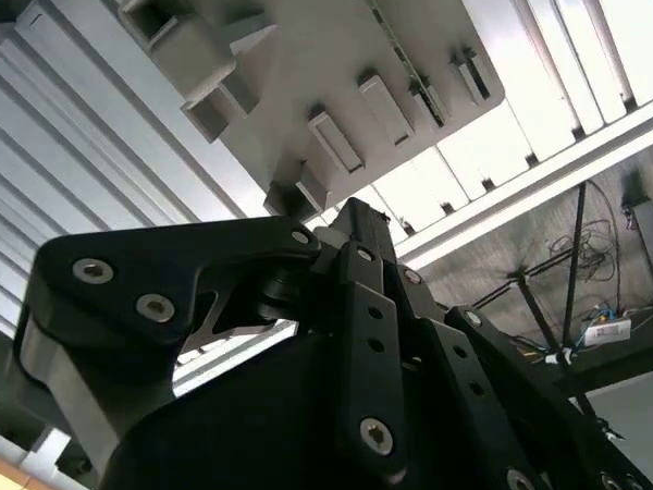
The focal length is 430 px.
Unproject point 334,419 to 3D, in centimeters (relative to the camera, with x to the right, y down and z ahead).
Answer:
(0.1, 2.7, 6.6)

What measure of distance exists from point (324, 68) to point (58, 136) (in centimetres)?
23.8

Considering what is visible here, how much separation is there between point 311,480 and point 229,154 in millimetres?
338

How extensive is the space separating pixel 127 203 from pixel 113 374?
0.368 meters

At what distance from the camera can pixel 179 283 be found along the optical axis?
0.269 feet

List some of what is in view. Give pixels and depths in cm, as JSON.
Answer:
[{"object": "narrow strip", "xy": [396, 45], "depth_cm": 31.0}]

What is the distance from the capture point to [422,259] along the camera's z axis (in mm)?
413

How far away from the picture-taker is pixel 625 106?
336 mm

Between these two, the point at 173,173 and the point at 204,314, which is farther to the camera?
the point at 173,173

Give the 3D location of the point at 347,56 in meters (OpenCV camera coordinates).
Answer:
(0.016, -0.139, 0.317)

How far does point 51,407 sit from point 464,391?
0.078 meters

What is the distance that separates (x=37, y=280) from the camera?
0.071 metres

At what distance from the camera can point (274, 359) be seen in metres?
0.080

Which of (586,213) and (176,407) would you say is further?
(586,213)

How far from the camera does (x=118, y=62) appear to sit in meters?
0.336

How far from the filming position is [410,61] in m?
0.316

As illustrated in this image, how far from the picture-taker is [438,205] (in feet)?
1.264

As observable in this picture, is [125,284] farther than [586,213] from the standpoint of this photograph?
No
